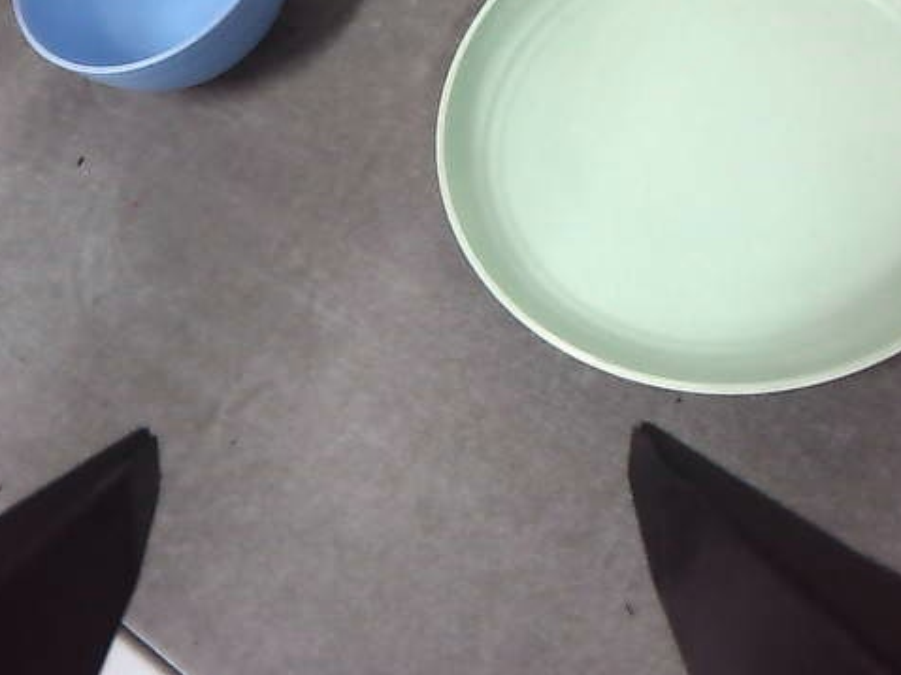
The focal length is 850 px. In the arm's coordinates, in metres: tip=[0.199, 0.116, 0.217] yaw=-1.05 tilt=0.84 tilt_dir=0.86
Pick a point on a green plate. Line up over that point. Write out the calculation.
Green plate: pixel (717, 131)
Going straight down, the gripper lands at: (591, 552)
Gap right in the image ~ 0.061 m
Gap up in the image ~ 0.148 m
Image right, in the arm's axes = (cos(yaw), sin(yaw)) = (cos(-1.05), sin(-1.05)) = (0.498, -0.867)
Image up, in the arm's axes = (-sin(yaw), cos(yaw)) = (0.867, 0.498)
Move = gap right * image right + gap up * image up = 0.061 * (0.498, -0.867) + 0.148 * (0.867, 0.498) = (0.159, 0.021) m
Target = tip + move = (0.199, 0.116) + (0.159, 0.021) = (0.358, 0.137) m
Length of the move = sqrt(0.159**2 + 0.021**2) = 0.160 m
Lined up before moving (within 0.02 m)? 0.160 >= 0.02, so no
